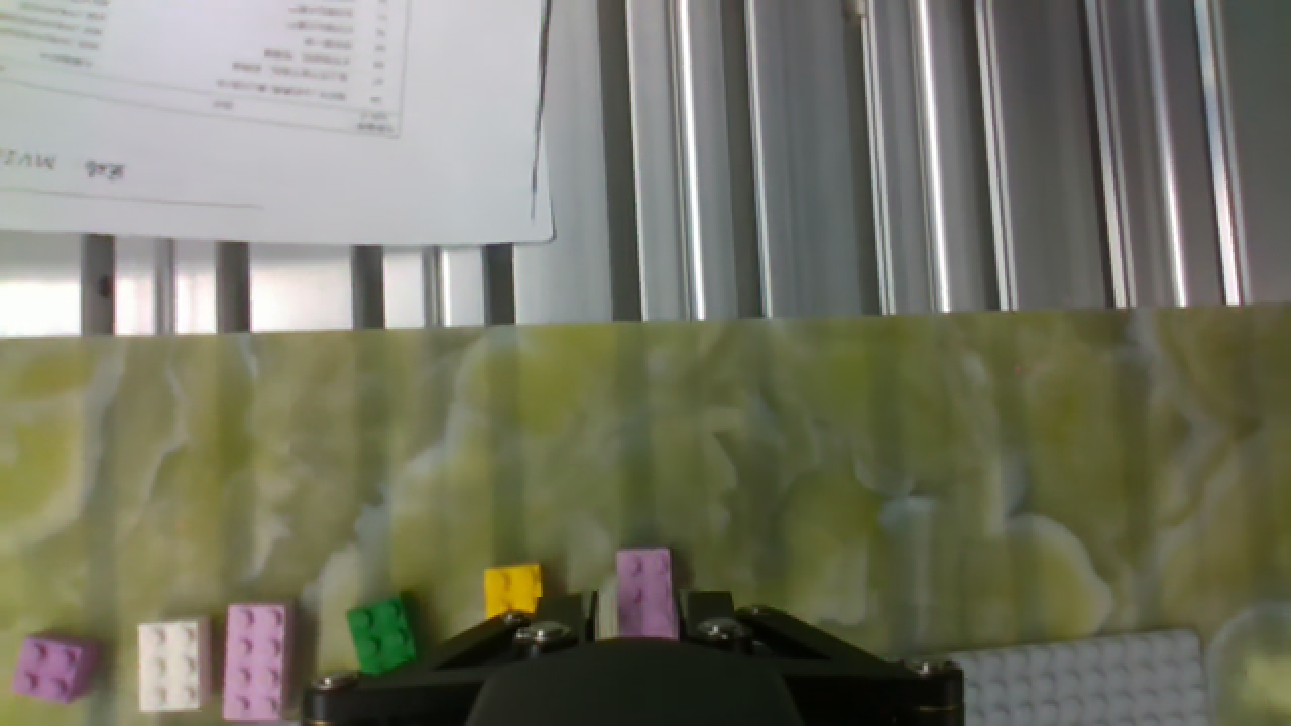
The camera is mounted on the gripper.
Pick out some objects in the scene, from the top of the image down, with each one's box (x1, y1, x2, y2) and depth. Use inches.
white paper sheet: [0, 0, 553, 244], 11.2 in
yellow lego brick: [484, 563, 543, 617], 10.5 in
green lego brick: [347, 597, 418, 676], 10.3 in
pink lego brick: [224, 603, 295, 722], 10.2 in
white lego brick: [139, 617, 212, 712], 10.2 in
white lego brick: [948, 631, 1210, 726], 11.2 in

